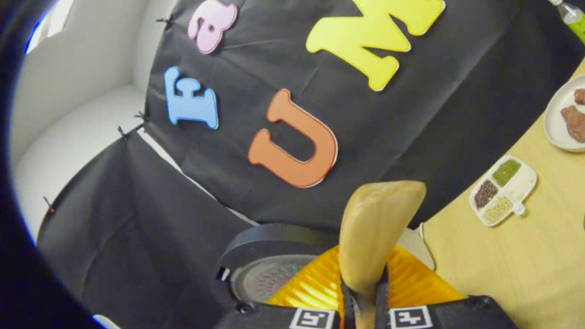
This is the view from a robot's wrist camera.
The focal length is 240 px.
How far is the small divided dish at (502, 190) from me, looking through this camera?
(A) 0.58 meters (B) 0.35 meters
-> B
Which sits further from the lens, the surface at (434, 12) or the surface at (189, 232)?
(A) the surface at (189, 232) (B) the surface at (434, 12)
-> A
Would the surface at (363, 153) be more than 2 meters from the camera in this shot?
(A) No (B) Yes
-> A
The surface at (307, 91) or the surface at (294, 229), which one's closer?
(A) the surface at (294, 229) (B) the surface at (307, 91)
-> A
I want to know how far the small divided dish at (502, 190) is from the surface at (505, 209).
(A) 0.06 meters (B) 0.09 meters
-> A
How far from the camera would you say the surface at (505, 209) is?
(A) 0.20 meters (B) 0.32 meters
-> B
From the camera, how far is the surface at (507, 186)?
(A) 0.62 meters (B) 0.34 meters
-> B
